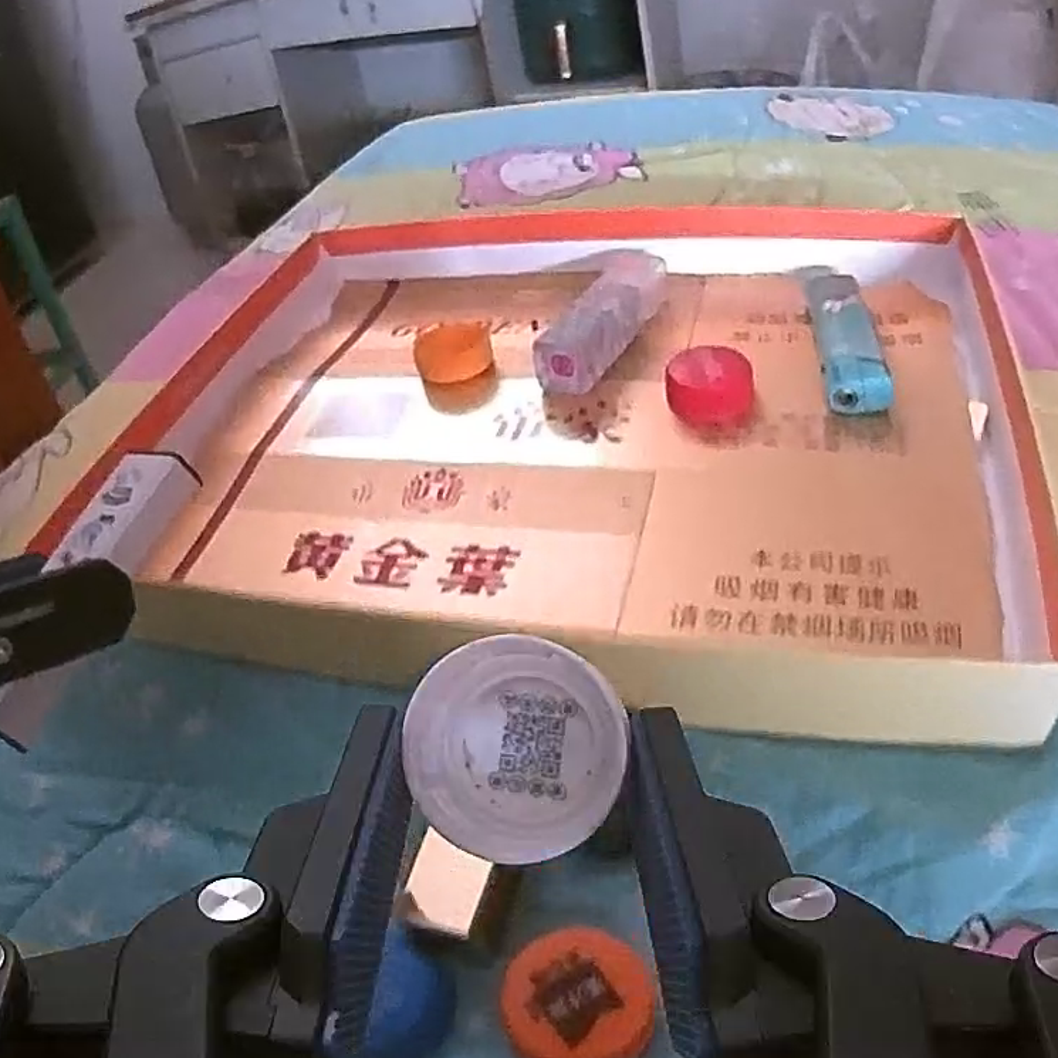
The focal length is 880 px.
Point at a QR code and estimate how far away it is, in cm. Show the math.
Pixel: (517, 770)
Edges: (525, 793), (537, 694)
Span in pixels = sqrt((537 - 525)^2 + (793 - 694)^2) = 100 px
Actual span ≈ 1.3 cm
Depth = focal length * actual span / span in pixels = 880 * 1.3 / 100 = 11.4 cm
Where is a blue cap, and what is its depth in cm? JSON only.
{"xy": [401, 1003], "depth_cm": 15.0}
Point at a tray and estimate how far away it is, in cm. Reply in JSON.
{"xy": [825, 689], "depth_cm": 17.7}
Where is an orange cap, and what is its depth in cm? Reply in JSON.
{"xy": [577, 999], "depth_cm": 14.6}
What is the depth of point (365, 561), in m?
0.266
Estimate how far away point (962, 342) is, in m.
0.291
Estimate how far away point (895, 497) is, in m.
0.243
